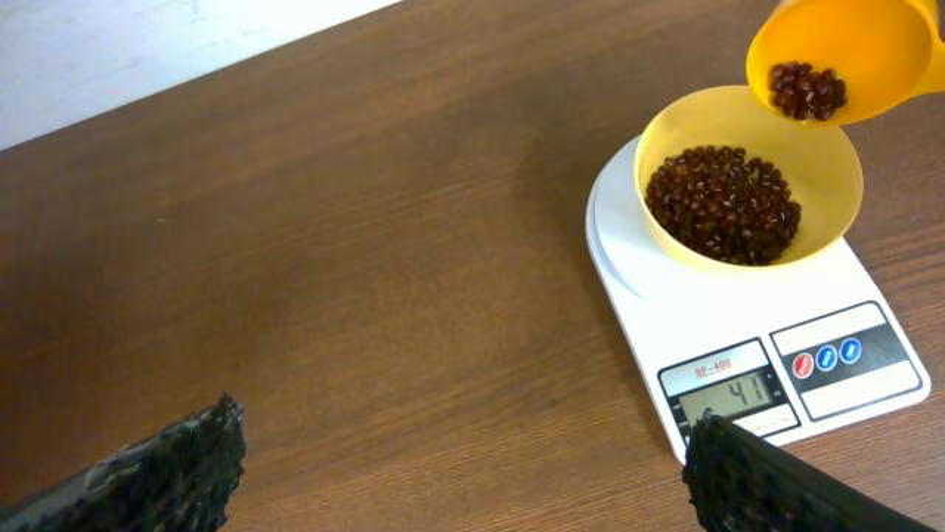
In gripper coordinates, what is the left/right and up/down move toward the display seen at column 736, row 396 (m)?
right 0.161 metres / down 0.127 metres
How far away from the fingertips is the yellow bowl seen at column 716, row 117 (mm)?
294 millimetres
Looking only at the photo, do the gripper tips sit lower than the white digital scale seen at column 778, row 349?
yes
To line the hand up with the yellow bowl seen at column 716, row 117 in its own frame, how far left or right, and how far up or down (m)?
right 0.157 metres / up 0.024 metres
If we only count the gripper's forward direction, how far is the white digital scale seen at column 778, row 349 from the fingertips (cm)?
17.1 centimetres
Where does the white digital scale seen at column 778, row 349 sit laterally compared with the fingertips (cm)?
right 18.9 centimetres
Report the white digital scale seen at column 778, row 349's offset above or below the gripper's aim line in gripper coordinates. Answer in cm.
down 10.3 centimetres
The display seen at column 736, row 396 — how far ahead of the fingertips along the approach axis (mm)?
156 millimetres
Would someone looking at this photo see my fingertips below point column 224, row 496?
no
